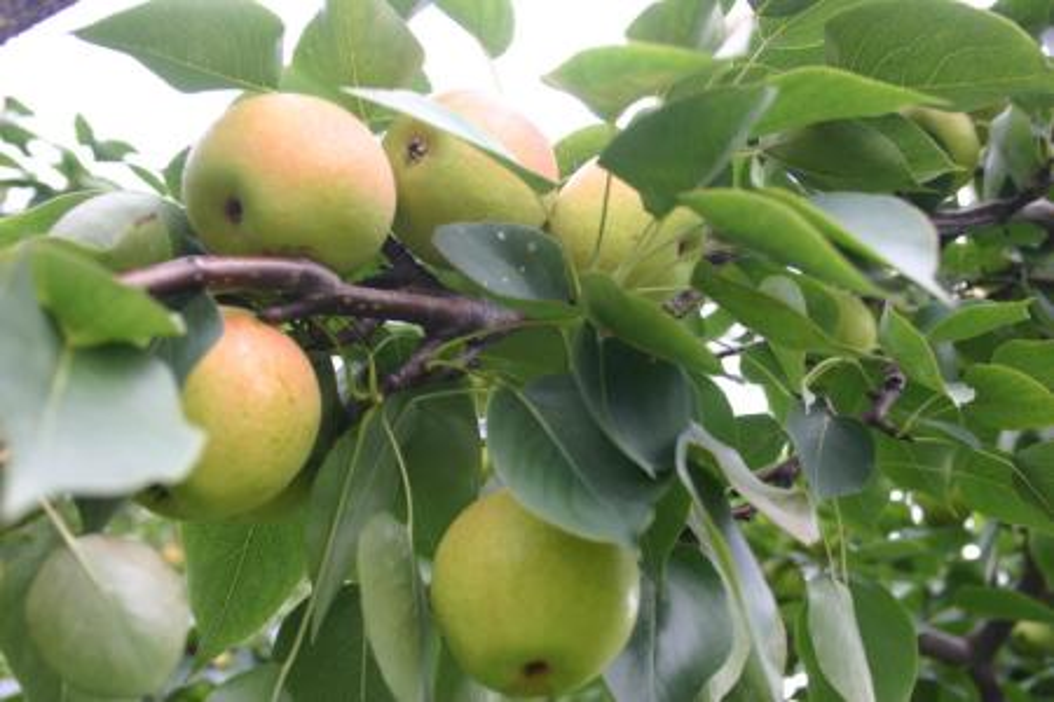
Q: What depth does the camera see pixel column 275, row 80 at in cm?
A: 65.1 cm
Q: From the camera, how far is the green pear @ column 291, row 183 in cm?
A: 59.1 cm
Q: From the camera, how far is the green leaf @ column 347, row 506 in cm?
A: 60.5 cm
